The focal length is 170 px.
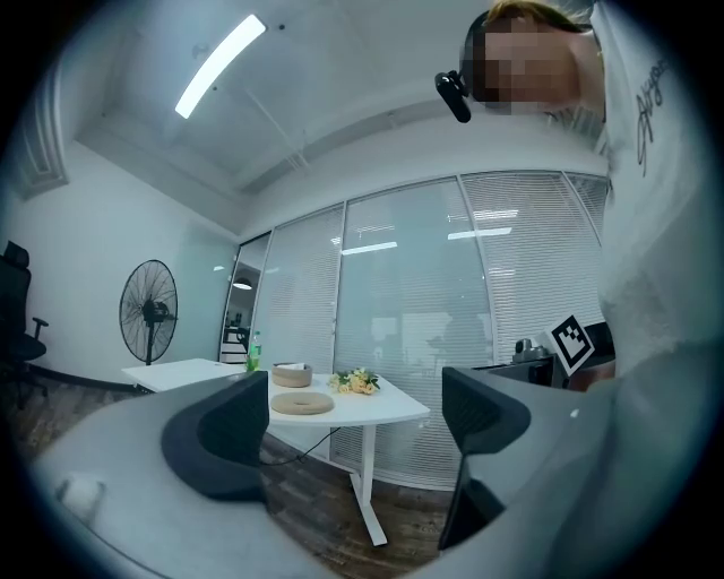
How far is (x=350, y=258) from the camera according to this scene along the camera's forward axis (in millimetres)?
1443

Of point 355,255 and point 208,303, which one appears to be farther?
point 208,303

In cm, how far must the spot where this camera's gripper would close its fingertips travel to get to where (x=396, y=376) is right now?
109.3

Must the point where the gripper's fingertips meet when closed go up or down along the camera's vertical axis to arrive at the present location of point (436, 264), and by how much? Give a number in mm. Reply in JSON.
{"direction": "up", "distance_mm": 231}

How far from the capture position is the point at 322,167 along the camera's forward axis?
2.060 meters

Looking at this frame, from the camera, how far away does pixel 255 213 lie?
98.70 inches

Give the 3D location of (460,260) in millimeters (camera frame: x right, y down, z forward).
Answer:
(677, -198, 1077)

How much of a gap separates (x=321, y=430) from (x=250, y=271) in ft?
7.048

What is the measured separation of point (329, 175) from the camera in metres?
1.933

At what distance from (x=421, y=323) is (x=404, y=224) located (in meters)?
0.803

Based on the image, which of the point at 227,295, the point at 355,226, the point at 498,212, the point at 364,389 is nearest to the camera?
the point at 364,389

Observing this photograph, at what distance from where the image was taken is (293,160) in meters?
2.014

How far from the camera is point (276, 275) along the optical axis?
5.910 feet

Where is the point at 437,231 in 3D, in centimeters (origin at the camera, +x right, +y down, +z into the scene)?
(56.5, -44.2, 120.1)

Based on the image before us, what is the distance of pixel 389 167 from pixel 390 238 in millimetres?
904

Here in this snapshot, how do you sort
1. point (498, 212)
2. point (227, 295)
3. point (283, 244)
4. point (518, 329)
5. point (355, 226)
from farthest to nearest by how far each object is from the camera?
point (227, 295), point (283, 244), point (355, 226), point (498, 212), point (518, 329)

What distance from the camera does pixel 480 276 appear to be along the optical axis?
0.998 metres

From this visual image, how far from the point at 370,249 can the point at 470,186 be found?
3.402 ft

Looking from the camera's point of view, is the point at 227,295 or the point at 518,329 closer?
the point at 518,329

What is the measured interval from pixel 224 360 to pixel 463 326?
303.4cm

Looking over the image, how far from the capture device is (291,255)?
5.893ft

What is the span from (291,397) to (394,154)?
2.286 m

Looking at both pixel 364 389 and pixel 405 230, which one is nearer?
pixel 364 389

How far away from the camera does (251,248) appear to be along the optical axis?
2.322 metres

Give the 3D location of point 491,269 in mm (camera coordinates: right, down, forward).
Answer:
(856, -130, 977)

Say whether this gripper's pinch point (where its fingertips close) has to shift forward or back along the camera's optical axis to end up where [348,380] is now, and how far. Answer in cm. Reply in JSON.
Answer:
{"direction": "forward", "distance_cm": 63.7}

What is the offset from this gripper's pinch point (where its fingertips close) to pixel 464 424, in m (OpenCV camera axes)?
(0.034, 0.003, -0.056)
